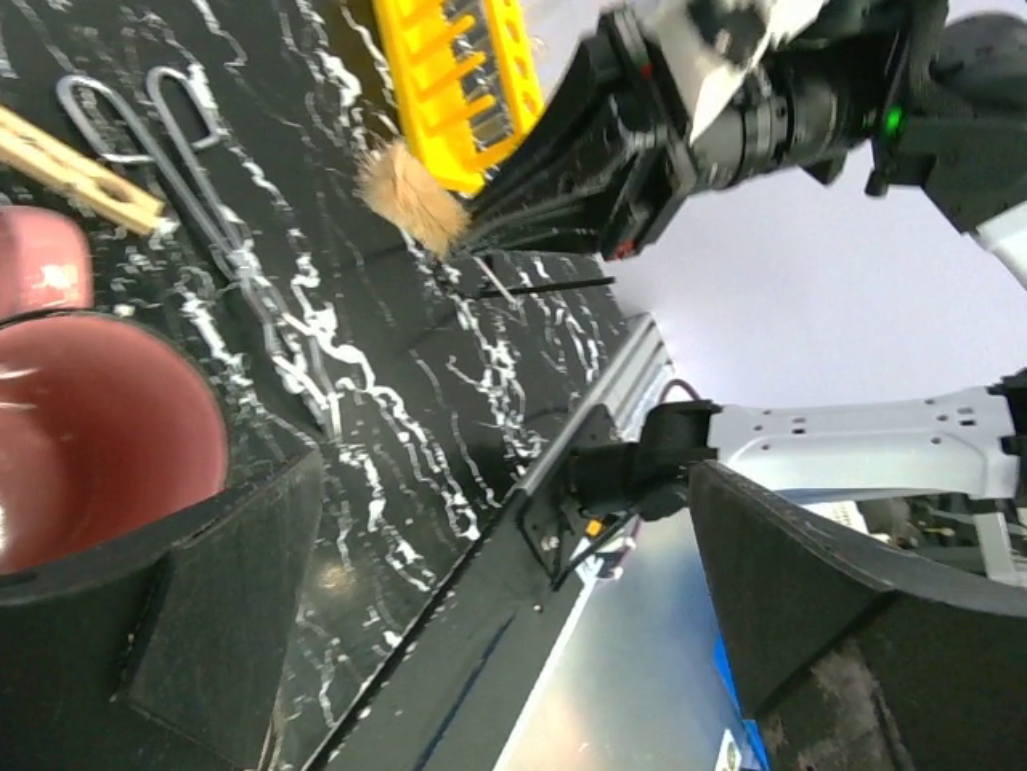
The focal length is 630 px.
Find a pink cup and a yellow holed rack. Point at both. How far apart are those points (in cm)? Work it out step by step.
Pink cup: pixel (82, 436), depth ≈ 26.6 cm
Yellow holed rack: pixel (450, 73), depth ≈ 50.3 cm
Offset across the image ≈ 30.7 cm
Depth offset = 50.3 − 26.6 = 23.7 cm
Distance = √(offset across the image² + depth offset²) = √(30.7² + 23.7²) = 38.8 cm
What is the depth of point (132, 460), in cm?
25.1
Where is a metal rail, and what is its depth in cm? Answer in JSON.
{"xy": [530, 482], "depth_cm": 55.0}
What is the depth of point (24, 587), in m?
0.068
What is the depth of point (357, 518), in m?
0.404
